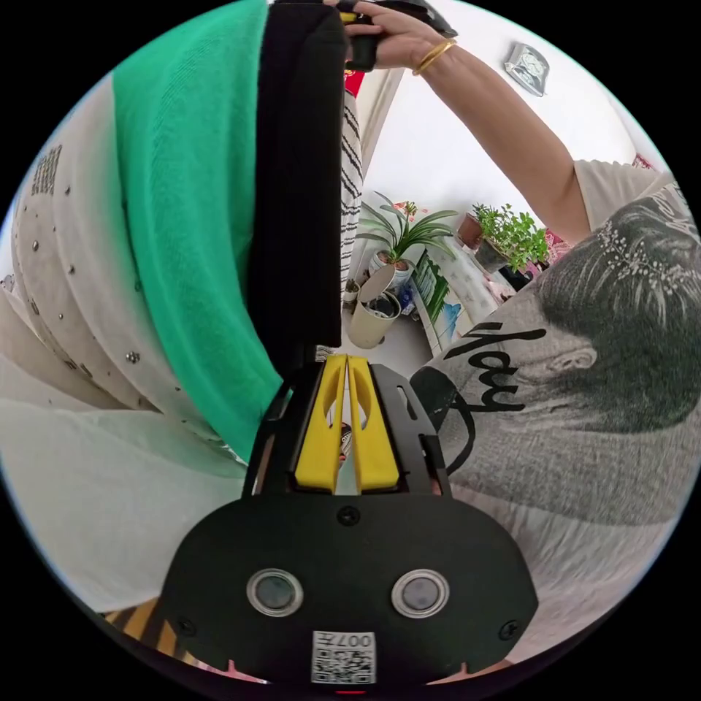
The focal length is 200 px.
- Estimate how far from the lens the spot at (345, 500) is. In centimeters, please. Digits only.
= 5.0
